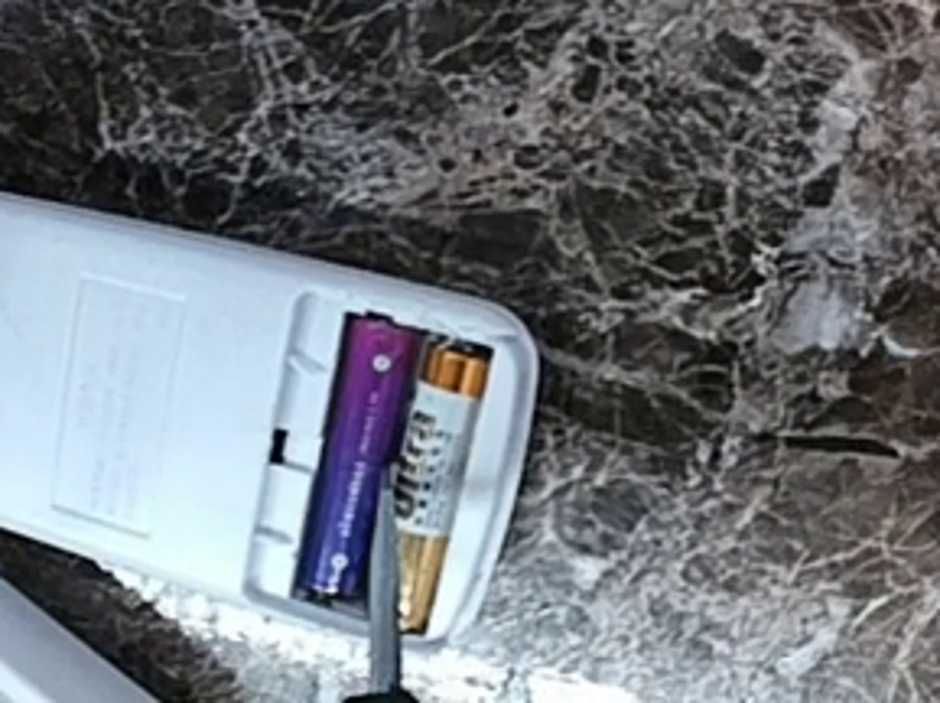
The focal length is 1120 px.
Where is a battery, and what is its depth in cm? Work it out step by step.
Location: (378, 349)
Opposite edges: (329, 603), (386, 319)
Apparent size = √((386 − 329)² + (603 − 319)²) = 290 px
Real size ≈ 4.4 cm
Distance from the camera = focal length × real size ÷ apparent size = 1120 × 4.4 ÷ 290 = 17.0 cm
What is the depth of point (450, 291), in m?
0.156
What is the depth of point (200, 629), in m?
0.192
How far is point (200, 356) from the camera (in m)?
0.161
